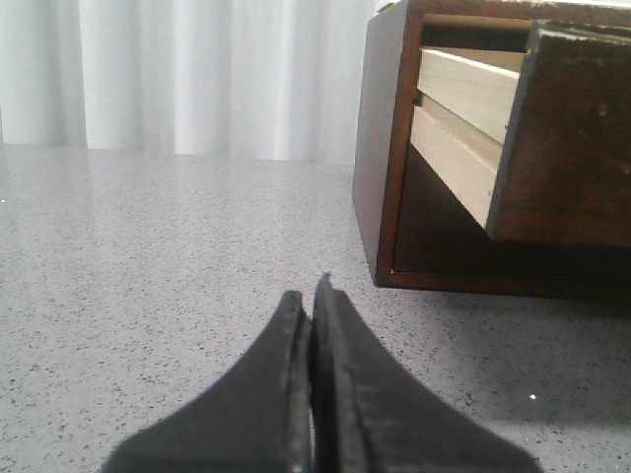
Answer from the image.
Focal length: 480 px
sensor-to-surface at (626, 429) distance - 24.4 centimeters.
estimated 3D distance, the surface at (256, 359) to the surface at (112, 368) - 21.6 centimeters.
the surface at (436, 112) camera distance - 30.6 centimeters.
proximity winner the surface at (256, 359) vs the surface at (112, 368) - The surface at (256, 359).
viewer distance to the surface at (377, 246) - 36.7 centimeters.
